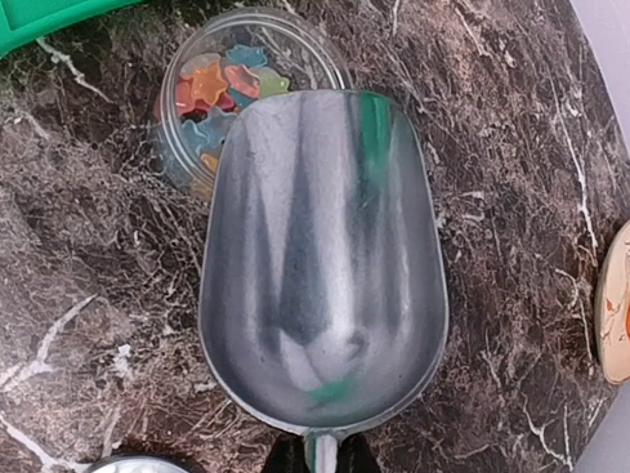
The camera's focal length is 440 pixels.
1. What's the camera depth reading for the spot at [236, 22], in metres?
About 0.173 meters
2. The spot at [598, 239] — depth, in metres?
About 0.406 meters
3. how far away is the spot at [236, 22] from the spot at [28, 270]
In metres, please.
About 0.150 meters
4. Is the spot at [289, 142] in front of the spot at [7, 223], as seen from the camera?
Yes
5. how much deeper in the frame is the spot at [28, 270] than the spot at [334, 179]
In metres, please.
About 0.068 meters
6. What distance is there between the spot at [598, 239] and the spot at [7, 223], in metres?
About 0.506 meters
